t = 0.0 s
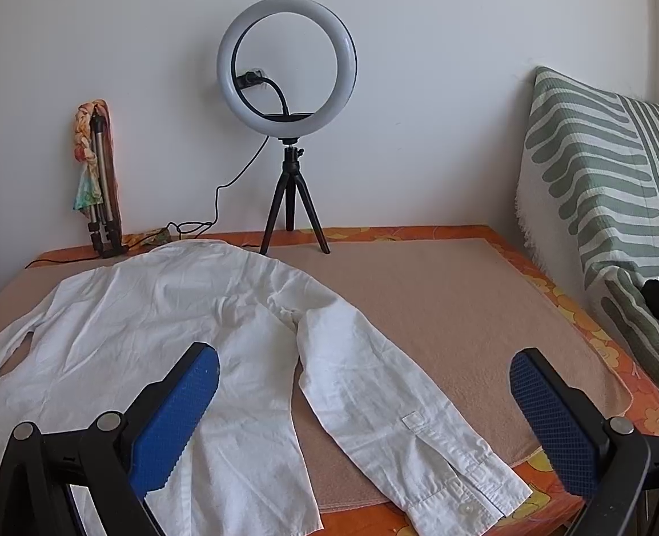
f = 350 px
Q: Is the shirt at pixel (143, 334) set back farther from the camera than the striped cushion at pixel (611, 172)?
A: no
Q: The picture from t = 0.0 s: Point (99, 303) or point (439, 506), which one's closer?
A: point (439, 506)
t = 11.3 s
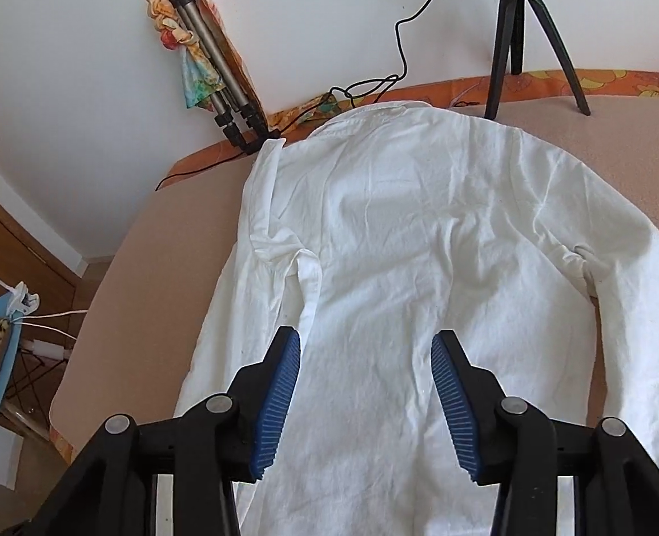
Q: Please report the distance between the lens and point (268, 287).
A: 32.4 cm
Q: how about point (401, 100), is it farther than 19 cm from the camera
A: yes
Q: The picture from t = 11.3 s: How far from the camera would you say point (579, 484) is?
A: 5.9 cm
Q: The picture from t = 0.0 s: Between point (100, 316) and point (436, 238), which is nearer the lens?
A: point (100, 316)
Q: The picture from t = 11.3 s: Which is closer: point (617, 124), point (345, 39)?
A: point (617, 124)
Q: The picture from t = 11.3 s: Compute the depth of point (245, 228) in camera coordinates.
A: 36.5 cm
